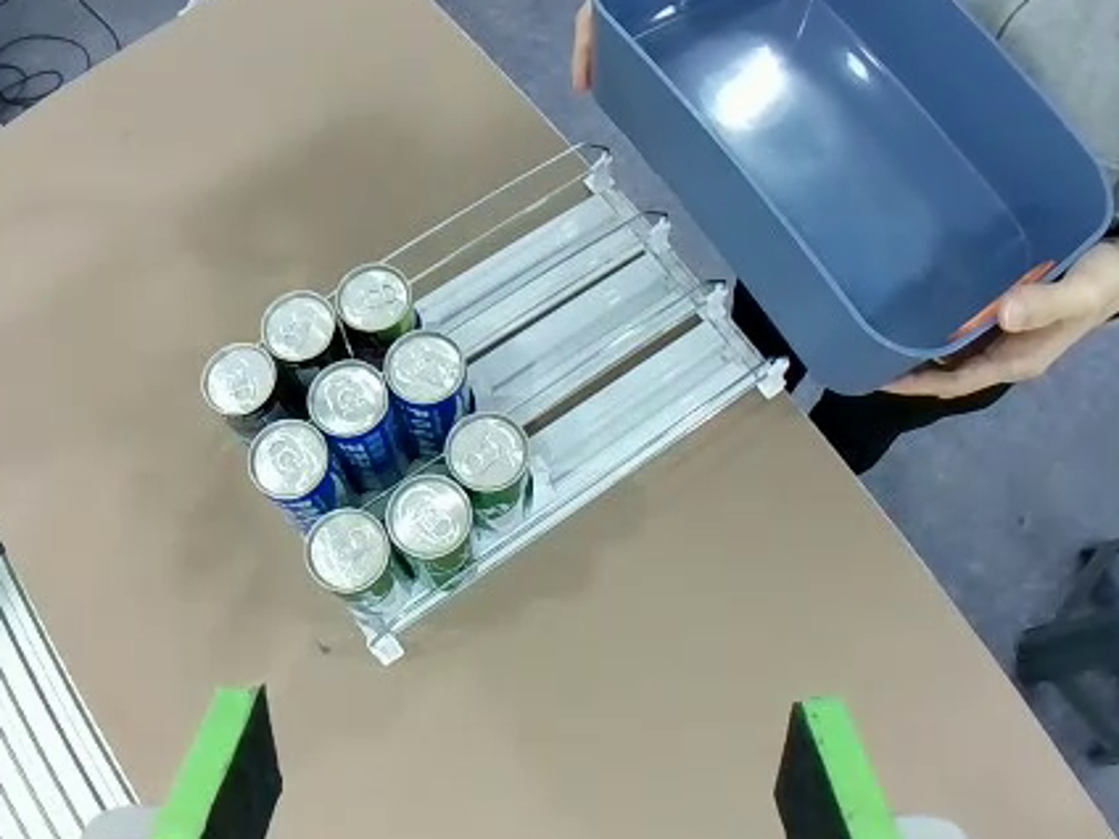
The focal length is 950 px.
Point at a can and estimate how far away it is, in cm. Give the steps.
Position in the image: (362, 460)
Opposite edges: (329, 442), (393, 410)
Apparent span = √((393 − 329)² + (442 − 410)²) = 72 px
Actual span ≈ 4.4 cm
Depth = focal length × actual span / apparent span = 950 × 4.4 / 72 = 58.1 cm
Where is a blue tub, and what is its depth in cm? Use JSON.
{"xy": [830, 122], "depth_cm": 54.4}
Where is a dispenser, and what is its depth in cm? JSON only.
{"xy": [595, 307], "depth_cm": 75.6}
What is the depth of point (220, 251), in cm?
78.4
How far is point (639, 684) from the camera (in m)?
0.67
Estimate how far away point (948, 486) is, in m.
1.65
